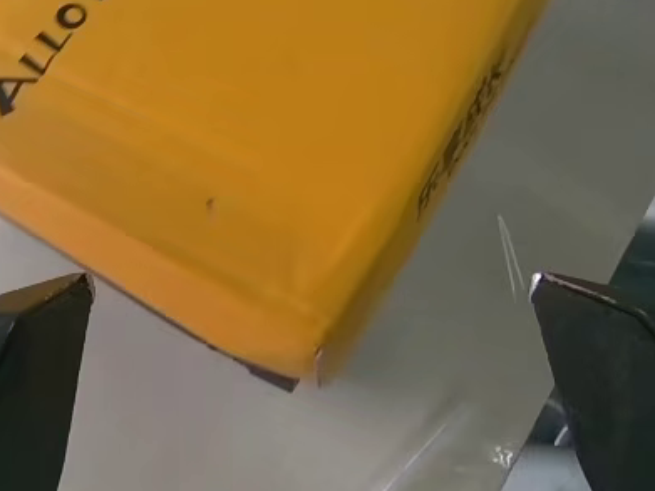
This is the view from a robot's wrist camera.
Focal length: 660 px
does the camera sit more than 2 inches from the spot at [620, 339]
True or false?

True.

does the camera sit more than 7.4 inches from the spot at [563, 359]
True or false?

False.

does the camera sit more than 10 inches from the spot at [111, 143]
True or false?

False.

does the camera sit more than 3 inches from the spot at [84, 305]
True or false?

True.

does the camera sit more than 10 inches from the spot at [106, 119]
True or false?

False.

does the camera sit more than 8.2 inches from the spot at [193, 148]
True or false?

False.

